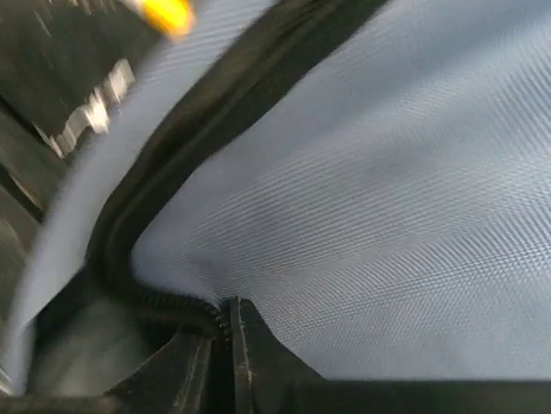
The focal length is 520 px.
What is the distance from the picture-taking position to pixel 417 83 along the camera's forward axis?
0.616 feet

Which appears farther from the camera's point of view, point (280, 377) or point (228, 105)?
point (228, 105)

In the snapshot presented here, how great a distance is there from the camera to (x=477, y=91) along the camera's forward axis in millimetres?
186

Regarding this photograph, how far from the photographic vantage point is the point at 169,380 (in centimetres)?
9.0

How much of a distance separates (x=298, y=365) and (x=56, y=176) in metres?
0.153

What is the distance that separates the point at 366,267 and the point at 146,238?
0.291 feet

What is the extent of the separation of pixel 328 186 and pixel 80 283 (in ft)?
0.362

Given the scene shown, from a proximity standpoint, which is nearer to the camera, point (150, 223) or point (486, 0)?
point (486, 0)

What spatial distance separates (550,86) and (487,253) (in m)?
0.061

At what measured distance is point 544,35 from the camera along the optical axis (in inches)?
7.12

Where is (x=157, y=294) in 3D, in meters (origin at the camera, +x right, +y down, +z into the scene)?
(-0.049, 0.036, 0.209)

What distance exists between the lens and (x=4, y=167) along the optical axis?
0.208m

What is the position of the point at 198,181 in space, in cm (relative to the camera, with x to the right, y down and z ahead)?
(-3.1, -1.0, 20.3)

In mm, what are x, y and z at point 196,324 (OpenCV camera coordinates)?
(-19, 28, 121)

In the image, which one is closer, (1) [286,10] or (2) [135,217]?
(1) [286,10]

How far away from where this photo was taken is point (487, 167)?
0.190m

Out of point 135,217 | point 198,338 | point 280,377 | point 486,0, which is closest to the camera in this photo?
point 280,377

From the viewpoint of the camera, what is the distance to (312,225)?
0.660 ft

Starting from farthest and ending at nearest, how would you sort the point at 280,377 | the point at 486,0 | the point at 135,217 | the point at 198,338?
the point at 135,217
the point at 486,0
the point at 198,338
the point at 280,377

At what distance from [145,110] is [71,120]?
0.121ft

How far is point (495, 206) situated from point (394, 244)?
37mm

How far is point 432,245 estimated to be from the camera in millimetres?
197

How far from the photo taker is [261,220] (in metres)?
0.204
